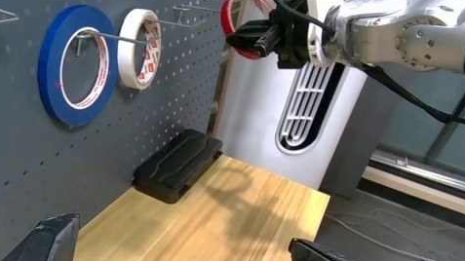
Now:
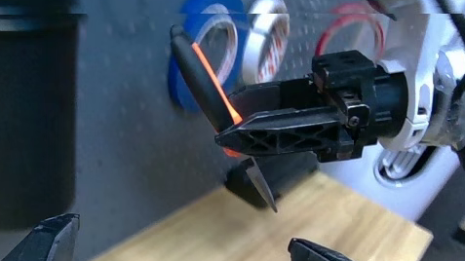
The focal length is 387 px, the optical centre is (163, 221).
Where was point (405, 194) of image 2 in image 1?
[305, 158]
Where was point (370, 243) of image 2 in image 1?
[277, 215]
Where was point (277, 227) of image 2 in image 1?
[189, 218]
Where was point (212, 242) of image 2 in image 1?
[127, 245]
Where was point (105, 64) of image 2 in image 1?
out of view
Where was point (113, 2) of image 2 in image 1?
out of view
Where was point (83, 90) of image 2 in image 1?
out of view
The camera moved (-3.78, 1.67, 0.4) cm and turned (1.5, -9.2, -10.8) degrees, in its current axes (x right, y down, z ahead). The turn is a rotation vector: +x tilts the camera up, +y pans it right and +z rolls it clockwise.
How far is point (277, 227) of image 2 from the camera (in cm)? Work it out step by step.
Match in image 1: (189, 218)
Lens distortion: small
With the camera's turn undone = (189, 218) rotated by (-1.5, 9.2, 10.8) degrees = (251, 239)
Parallax in x = 251 − 277 = -26 px
Pixels from centre = 251 − 163 = 88 px
Depth = (focal length × move right − pixels from centre × move ahead) ÷ parallax = (387 × (-3.78) − 88 × 0.4) ÷ (-26) = (-1462.86 − 35.2) ÷ (-26) = -1498.06 ÷ (-26) = 57.6 cm
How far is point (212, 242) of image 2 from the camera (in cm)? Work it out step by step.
Match in image 1: (127, 245)
Lens distortion: small
With the camera's turn undone = (127, 245) rotated by (-1.5, 9.2, 10.8) degrees = (184, 254)
Parallax in x = 184 − 212 = -28 px
Pixels from centre = 184 − 163 = 21 px
Depth = (focal length × move right − pixels from centre × move ahead) ÷ parallax = (387 × (-3.78) − 21 × 0.4) ÷ (-28) = (-1462.86 − 8.4) ÷ (-28) = -1471.26 ÷ (-28) = 52.5 cm
